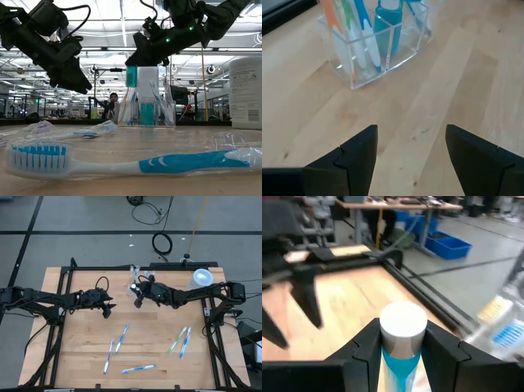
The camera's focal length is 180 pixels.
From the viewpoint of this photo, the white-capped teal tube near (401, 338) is eight centimetres away.
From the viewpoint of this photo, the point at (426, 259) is two hundred eighty-three centimetres away.
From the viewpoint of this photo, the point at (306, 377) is three centimetres away.
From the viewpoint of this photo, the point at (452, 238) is three hundred nine centimetres away.
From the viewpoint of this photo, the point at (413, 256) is two hundred eighty-seven centimetres away.
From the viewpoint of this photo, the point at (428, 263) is two hundred seventy centimetres away.
